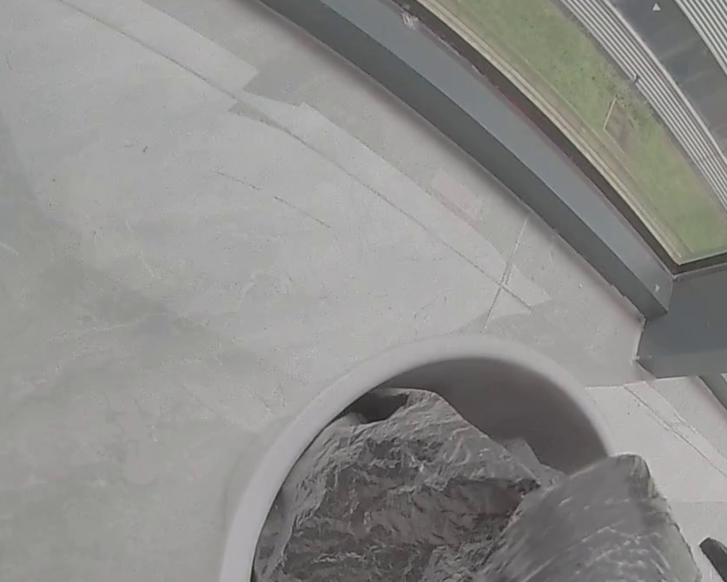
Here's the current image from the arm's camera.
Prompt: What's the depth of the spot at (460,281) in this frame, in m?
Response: 0.497 m

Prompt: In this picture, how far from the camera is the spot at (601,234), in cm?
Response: 54.9 cm

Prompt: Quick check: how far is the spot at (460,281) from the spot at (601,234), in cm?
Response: 21.8 cm

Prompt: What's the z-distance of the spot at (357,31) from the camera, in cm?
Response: 47.6 cm

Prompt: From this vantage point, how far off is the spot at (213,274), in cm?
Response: 40.0 cm

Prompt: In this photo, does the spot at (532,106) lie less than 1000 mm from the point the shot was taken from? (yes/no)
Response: yes

